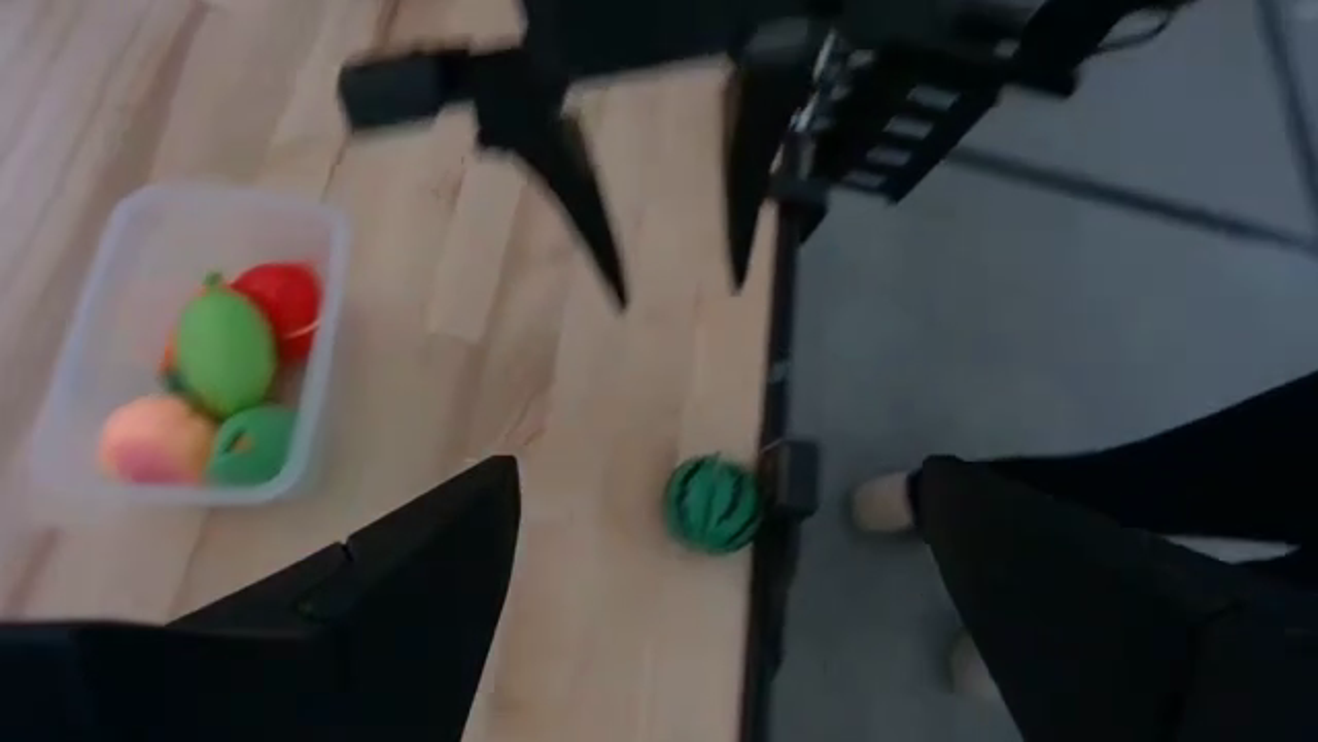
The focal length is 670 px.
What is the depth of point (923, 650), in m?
1.283
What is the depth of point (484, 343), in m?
0.462
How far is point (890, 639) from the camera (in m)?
1.278
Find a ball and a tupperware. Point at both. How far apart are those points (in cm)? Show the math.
Ball: pixel (709, 501), depth: about 40.5 cm
Tupperware: pixel (174, 248), depth: about 39.9 cm
Offset across the image: about 35.8 cm
Depth offset = 40.5 - 39.9 = 0.6 cm
Total distance = sqrt(offset across the image^2 + depth offset^2) = sqrt(35.8^2 + 0.6^2) = 35.8 cm
